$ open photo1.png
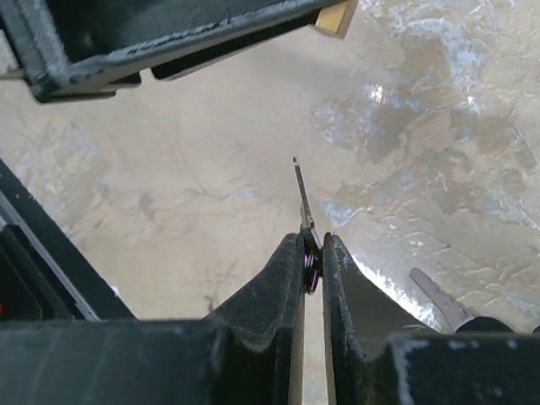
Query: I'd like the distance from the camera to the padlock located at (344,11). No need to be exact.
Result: Roughly 5 inches.
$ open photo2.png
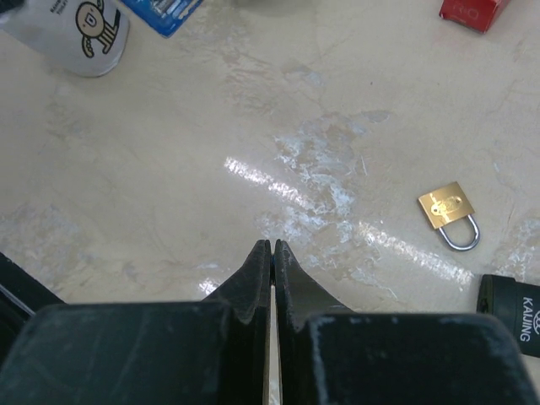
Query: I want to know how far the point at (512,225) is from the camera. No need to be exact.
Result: Roughly 11 inches.
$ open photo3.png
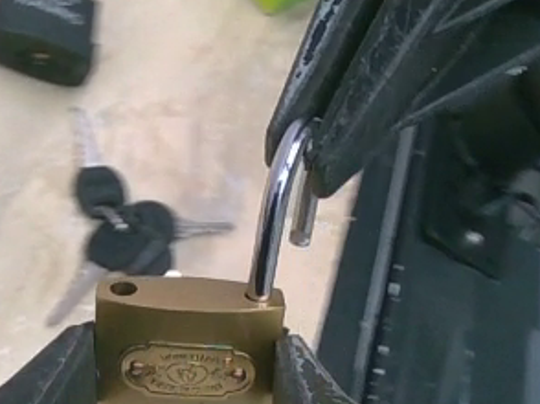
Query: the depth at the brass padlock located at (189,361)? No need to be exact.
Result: Roughly 5 inches.
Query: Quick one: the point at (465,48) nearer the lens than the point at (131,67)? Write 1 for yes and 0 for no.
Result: 1
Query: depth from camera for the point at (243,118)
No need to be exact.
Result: Roughly 17 inches.
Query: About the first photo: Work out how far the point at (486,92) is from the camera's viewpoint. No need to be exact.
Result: Roughly 8 inches.
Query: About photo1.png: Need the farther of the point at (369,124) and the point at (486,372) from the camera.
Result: The point at (369,124).
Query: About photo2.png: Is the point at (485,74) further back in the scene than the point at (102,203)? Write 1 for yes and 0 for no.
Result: 0
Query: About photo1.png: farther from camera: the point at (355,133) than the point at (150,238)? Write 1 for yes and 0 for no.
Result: 0
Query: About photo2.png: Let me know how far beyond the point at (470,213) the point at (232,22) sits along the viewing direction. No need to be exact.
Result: Roughly 4 inches.
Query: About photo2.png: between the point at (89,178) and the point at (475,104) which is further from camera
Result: The point at (89,178).
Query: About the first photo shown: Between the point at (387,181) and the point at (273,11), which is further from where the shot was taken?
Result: The point at (387,181).
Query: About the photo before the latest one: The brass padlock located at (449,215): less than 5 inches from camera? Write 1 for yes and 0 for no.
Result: 0
